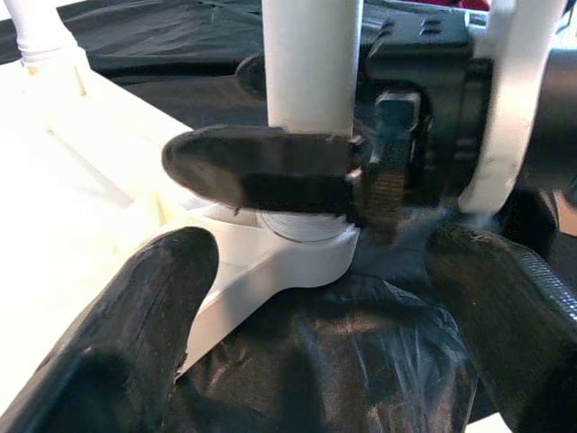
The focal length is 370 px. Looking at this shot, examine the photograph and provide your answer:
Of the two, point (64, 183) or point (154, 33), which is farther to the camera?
point (154, 33)

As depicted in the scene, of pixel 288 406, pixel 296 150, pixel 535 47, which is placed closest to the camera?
pixel 535 47

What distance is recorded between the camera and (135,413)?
60 millimetres

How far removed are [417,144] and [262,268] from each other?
8.9 cm

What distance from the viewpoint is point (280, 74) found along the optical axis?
0.378 feet

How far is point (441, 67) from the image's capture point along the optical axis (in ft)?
0.308

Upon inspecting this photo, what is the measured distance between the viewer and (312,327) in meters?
0.175

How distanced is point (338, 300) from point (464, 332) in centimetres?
10.5

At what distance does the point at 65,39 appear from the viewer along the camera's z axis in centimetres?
31.2

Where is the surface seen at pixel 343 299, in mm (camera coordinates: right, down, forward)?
(27, 42, 185)

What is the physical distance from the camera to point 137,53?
0.420 metres

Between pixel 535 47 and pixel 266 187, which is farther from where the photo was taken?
pixel 266 187

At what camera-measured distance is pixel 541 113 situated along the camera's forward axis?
0.304 ft

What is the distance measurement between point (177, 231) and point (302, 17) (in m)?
0.070

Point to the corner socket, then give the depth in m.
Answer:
(297, 257), 0.170 m

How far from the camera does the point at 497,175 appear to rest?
97mm

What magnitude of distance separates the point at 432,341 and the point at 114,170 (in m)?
0.203

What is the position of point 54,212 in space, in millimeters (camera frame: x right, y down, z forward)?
(-137, -2, 211)
